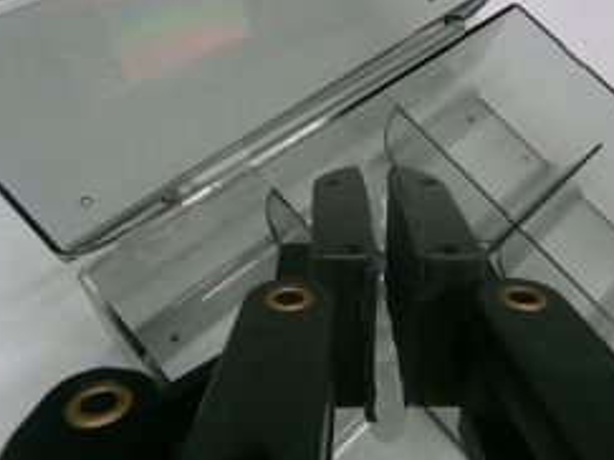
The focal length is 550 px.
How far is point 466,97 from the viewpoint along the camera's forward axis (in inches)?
9.35

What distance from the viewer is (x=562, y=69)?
0.661ft

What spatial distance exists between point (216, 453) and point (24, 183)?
158 mm

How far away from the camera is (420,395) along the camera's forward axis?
0.091 meters

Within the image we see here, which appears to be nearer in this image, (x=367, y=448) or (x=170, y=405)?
(x=170, y=405)

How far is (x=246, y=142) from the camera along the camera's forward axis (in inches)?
6.06

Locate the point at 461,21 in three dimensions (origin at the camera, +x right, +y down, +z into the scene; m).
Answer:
(0.056, -0.075, 0.195)

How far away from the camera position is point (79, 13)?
21.7 cm

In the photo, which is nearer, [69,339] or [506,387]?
[506,387]

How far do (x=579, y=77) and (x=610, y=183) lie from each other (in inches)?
1.79

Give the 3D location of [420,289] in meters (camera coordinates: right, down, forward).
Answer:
(0.018, 0.009, 0.085)

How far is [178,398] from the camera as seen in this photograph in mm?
70

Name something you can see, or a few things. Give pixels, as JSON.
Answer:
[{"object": "clear smoky plastic compartment box", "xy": [607, 208]}]

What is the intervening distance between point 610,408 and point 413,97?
0.534ft

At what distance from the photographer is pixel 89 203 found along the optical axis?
14.3 centimetres

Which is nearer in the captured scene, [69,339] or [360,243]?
[360,243]

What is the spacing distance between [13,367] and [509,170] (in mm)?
191

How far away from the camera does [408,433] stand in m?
0.167
